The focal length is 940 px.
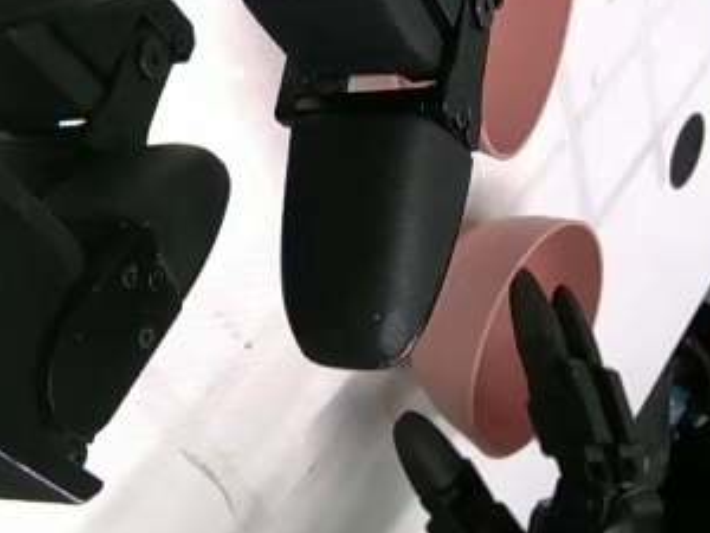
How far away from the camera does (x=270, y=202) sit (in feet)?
1.180

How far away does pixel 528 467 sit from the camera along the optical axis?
2.157 ft

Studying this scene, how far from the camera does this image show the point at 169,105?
0.989 feet

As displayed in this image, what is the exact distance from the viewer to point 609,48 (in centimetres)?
54.2

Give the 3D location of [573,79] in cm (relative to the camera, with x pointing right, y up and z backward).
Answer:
(12.3, 10.6, -51.9)

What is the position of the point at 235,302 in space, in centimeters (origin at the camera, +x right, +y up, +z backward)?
(-4.6, -1.3, -36.4)

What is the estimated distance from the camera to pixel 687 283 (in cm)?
80.2

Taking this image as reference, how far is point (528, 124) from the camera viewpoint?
1.223 ft

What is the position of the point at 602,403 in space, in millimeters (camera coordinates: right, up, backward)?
(106, -58, -409)

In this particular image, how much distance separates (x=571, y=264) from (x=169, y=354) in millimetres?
226

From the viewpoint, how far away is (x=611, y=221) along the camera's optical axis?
626mm

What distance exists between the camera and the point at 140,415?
34.5 cm

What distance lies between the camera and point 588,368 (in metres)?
0.415
